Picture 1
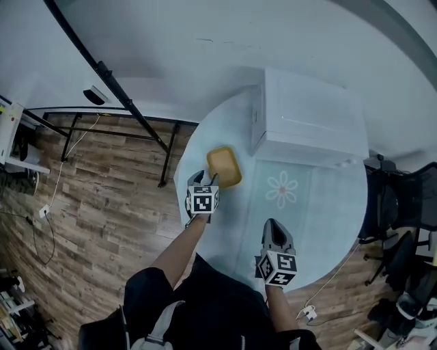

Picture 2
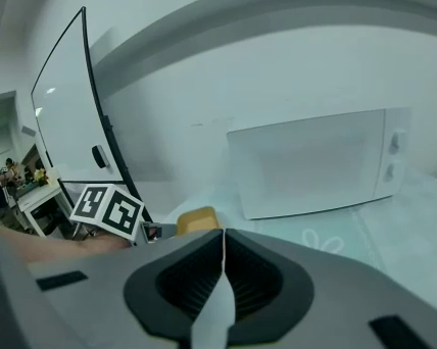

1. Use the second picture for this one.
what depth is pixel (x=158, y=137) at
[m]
0.874
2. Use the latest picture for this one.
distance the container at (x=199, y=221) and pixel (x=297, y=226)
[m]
0.272
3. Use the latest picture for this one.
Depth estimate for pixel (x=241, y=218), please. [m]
0.431
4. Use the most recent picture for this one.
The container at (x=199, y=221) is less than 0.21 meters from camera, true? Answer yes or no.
No
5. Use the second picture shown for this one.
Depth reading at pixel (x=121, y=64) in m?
0.720
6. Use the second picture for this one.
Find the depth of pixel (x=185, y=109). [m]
0.740
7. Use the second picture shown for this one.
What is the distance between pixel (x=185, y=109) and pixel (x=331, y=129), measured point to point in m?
0.675
